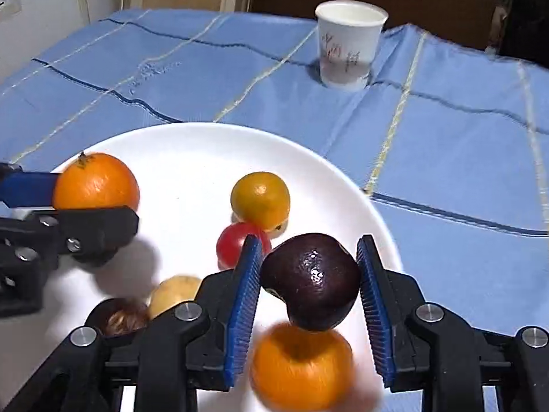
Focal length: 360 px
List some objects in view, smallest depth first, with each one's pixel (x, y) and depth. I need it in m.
1. brown chestnut: [318, 281], 0.104 m
2. brown chestnut: [118, 316], 0.150 m
3. yellow potato: [175, 290], 0.151 m
4. red cherry tomato: [229, 243], 0.191 m
5. white paper cup: [349, 32], 0.332 m

